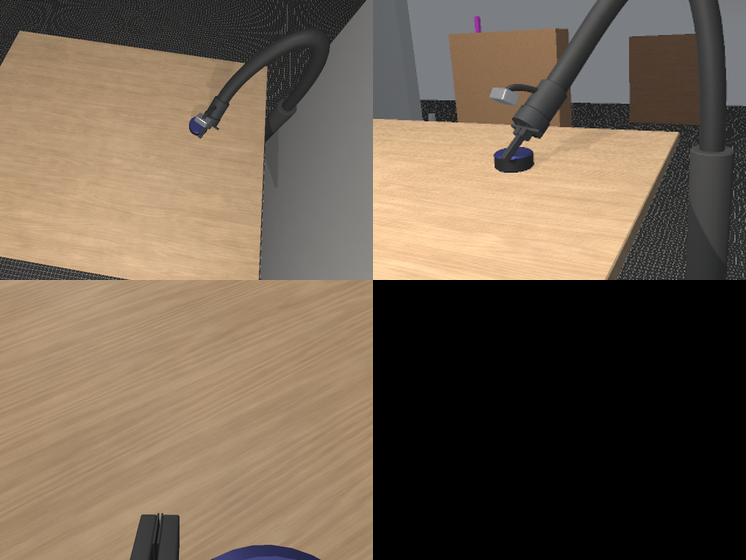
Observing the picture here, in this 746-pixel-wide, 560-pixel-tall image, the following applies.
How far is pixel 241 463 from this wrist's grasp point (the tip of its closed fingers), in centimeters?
6.4

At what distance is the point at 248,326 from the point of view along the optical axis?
20.1cm

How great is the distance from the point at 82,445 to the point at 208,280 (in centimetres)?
16.3

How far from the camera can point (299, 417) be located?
0.17m

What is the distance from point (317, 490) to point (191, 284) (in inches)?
6.98

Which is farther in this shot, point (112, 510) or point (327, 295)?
point (327, 295)

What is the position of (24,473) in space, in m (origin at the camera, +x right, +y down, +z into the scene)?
(-0.089, 0.029, 0.153)

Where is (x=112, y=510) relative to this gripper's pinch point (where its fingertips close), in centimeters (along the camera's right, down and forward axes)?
(-2.8, 0.5, 3.7)

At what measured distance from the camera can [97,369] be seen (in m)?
0.18

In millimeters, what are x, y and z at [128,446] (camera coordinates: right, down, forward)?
(-33, 15, 159)

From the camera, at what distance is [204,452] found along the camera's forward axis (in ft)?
0.51

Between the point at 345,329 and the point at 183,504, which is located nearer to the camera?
the point at 183,504

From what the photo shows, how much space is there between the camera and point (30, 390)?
0.584 ft

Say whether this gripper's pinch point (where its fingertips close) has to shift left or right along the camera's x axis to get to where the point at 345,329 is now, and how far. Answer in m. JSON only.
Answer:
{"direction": "right", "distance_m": 0.123}

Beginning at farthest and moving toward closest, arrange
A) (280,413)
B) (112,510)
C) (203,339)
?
1. (203,339)
2. (280,413)
3. (112,510)

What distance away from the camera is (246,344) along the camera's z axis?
19.3 cm

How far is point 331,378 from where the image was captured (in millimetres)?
179

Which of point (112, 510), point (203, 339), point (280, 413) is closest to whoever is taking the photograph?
point (112, 510)

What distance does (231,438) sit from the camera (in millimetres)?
160

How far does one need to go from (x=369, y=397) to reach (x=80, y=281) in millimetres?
230

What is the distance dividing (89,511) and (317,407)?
142 millimetres

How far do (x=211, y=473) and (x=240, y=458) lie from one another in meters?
0.02

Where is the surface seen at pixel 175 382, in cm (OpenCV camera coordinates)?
(-0.7, -2.4, 17.9)

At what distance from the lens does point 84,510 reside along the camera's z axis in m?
0.14

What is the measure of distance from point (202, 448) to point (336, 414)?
8.4 centimetres
